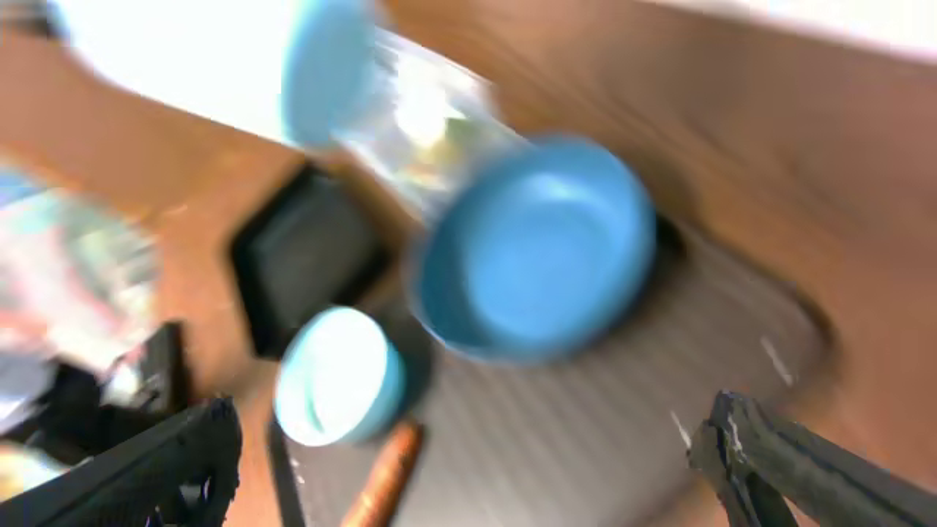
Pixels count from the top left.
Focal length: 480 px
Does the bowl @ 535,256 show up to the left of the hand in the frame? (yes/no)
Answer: No.
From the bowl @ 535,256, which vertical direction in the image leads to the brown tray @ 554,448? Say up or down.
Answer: Down.
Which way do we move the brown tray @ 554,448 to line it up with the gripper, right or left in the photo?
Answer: Left.
